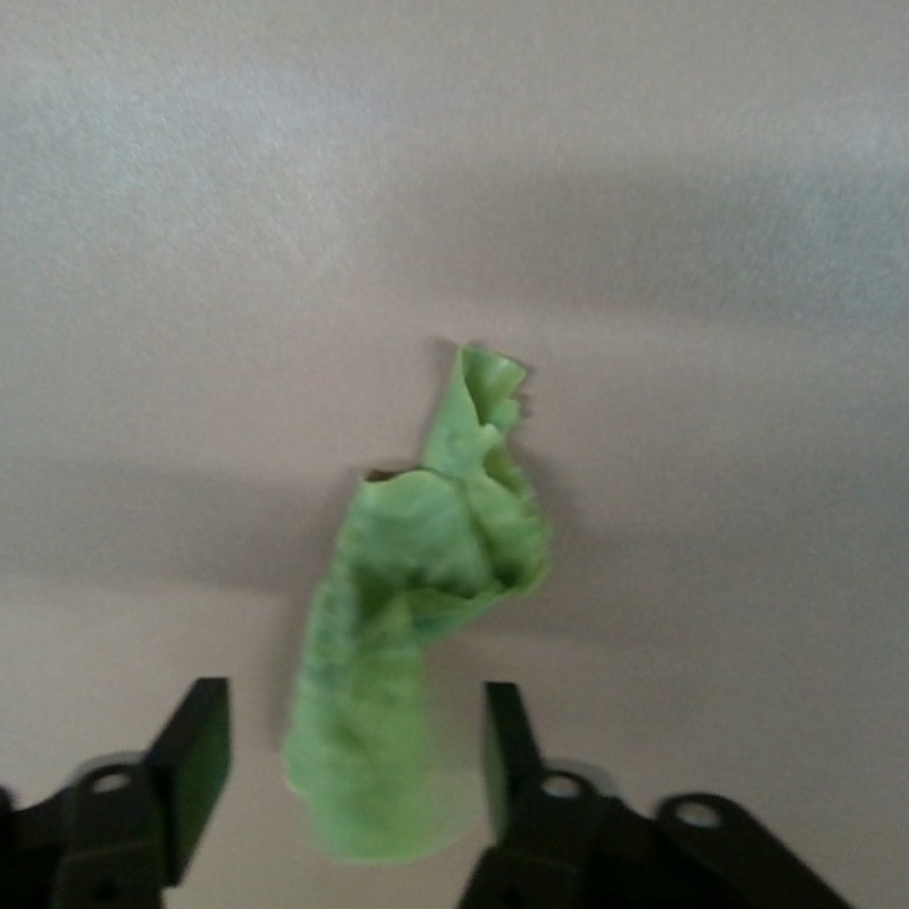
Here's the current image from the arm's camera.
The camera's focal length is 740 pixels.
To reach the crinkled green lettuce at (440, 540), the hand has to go right.
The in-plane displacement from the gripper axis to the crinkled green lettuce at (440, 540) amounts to 2.0 centimetres right and 4.0 centimetres up.
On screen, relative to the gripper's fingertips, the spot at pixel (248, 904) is lower.
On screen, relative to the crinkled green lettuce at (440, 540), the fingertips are lower.
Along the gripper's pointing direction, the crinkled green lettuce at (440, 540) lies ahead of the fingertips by 2.8 centimetres.
